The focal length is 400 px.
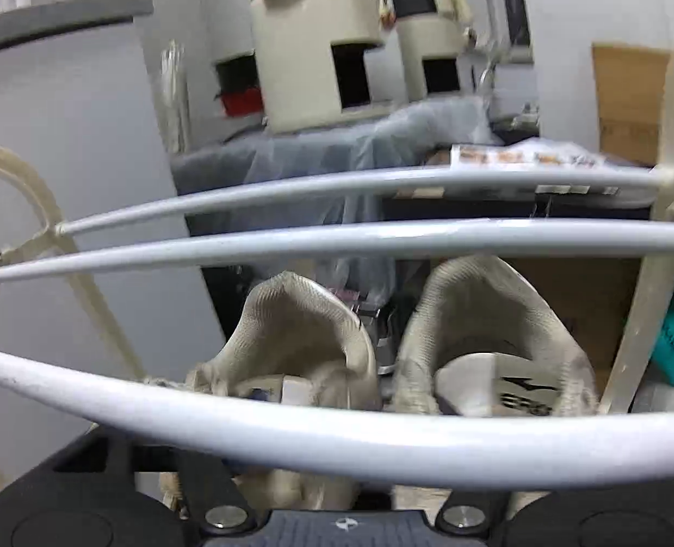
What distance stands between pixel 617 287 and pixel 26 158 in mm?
685

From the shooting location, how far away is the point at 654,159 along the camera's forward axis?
0.558m

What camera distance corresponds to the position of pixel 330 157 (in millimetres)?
520

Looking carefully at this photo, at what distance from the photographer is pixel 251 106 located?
2.576 ft

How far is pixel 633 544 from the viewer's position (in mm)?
38

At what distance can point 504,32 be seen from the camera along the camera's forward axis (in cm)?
256.4

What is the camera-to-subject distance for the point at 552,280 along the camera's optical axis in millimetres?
456

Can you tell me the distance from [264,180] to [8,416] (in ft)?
1.515

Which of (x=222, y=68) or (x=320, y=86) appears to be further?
(x=222, y=68)

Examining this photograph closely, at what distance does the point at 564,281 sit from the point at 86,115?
0.590 m

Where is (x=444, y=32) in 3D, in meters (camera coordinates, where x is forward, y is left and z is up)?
(0.896, -0.274, 0.637)

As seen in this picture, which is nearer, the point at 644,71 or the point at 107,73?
the point at 107,73

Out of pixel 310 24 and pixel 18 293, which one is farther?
pixel 310 24

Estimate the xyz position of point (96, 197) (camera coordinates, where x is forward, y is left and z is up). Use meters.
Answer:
(0.376, 0.259, 0.086)

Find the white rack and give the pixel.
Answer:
[352,240]

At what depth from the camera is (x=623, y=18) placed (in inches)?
20.02

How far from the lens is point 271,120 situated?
0.612 metres

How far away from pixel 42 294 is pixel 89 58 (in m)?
0.259
